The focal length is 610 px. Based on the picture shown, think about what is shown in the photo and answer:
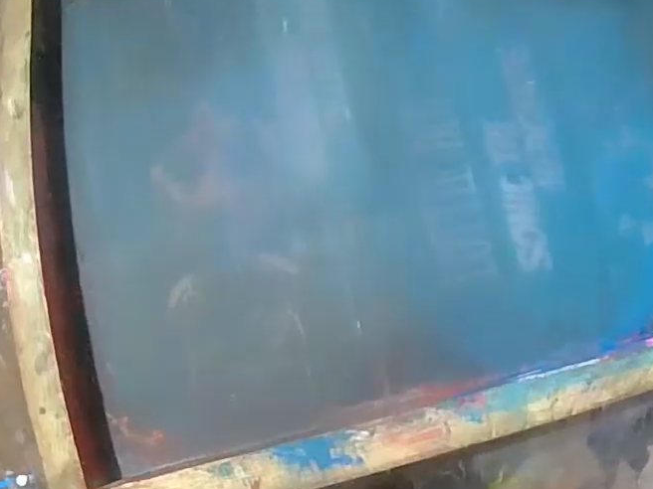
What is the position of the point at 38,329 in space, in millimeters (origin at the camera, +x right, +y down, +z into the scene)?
(-185, 45, 356)

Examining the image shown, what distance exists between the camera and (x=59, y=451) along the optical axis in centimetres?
34.0

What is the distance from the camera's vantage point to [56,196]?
0.41m

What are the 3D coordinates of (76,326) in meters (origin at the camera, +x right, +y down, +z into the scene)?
(-0.168, 0.048, 0.383)

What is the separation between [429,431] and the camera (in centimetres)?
33.4

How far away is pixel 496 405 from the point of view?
1.091ft

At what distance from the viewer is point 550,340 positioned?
1.227 ft

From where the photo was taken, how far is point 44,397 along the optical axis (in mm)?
349

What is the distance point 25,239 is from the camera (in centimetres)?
36.6

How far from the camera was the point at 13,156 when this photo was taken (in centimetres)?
37.6

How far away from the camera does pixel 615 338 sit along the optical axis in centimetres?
37.2
